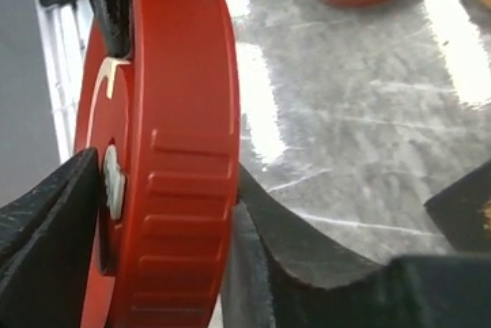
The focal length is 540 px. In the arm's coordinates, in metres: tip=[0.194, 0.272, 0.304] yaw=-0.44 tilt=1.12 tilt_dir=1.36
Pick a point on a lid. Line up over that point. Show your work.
Lid: pixel (177, 221)
Going straight down, the gripper lands at: (154, 159)
Error right in the picture ≈ 0.027 m
Error up in the picture ≈ -0.015 m
Picture right, in the arm's axes = (cos(yaw), sin(yaw)) = (cos(-0.44), sin(-0.44)) = (0.905, -0.426)
Picture up, in the arm's axes = (-sin(yaw), cos(yaw)) = (0.426, 0.905)
Move = error right * picture right + error up * picture up = 0.027 * (0.905, -0.426) + (-0.015) * (0.426, 0.905) = (0.018, -0.025) m
New position = tip + move = (0.194, 0.272) + (0.018, -0.025) = (0.212, 0.247) m
Distance to move = sqrt(0.018^2 + (-0.025)^2) = 0.031 m
Already lined up (within 0.02 m)? 0.031 >= 0.02, so no
